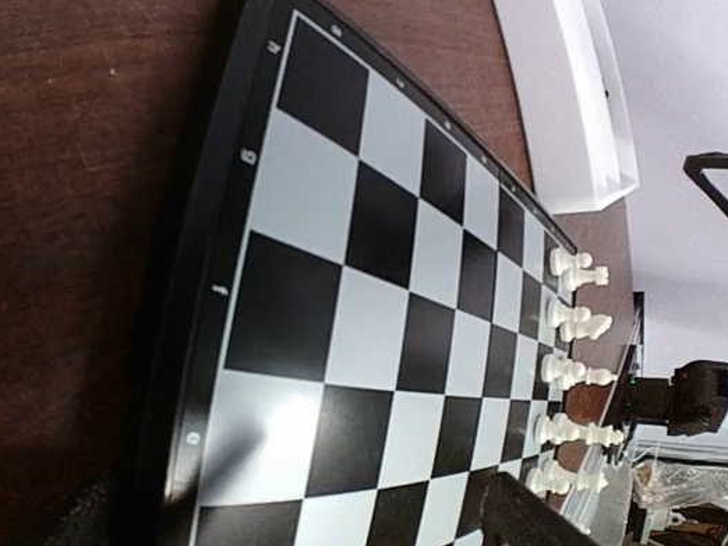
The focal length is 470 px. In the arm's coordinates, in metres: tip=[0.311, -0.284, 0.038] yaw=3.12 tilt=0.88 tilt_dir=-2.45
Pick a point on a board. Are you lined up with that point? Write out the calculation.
Board: pixel (353, 342)
Where the gripper would land if it went straight down: (263, 486)
Offset right in the picture: about 0.030 m
Offset up in the picture: about 0.034 m
Picture right, in the arm's axes = (cos(yaw), sin(yaw)) = (cos(3.12), sin(3.12)) = (-1.000, 0.022)
Picture up, in the arm's axes = (-sin(yaw), cos(yaw)) = (-0.022, -1.000)
Move = offset right * picture right + offset up * picture up = 0.030 * (-1.000, 0.022) + 0.034 * (-0.022, -1.000) = (-0.031, -0.033) m
Goal = tip + move = (0.311, -0.284) + (-0.031, -0.033) = (0.280, -0.317) m
Distance to move = sqrt((-0.031)^2 + (-0.033)^2) = 0.045 m
Lined up (within 0.02 m)? 0.045 >= 0.02, so no
